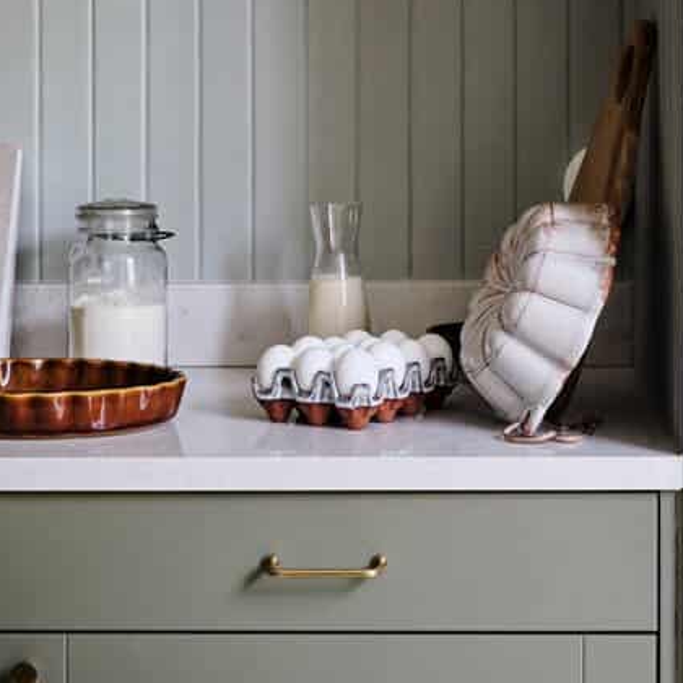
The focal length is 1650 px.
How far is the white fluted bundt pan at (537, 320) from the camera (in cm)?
172.5
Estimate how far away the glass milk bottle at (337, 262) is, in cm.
203.7
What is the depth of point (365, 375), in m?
1.791
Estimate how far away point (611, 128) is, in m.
1.839
